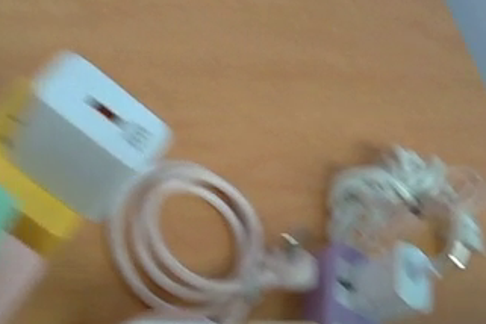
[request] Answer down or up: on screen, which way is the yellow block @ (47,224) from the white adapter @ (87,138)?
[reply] down
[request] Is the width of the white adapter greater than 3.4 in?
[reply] no
